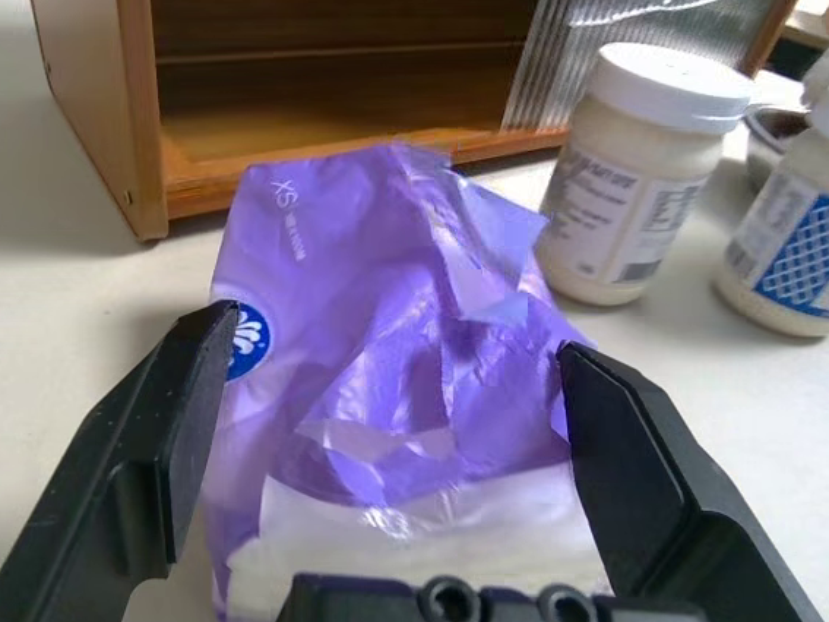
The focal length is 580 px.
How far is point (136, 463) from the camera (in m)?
0.067
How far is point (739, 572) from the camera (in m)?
0.067
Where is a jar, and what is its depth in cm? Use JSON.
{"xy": [658, 109], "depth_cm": 19.1}
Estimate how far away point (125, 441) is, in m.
0.070
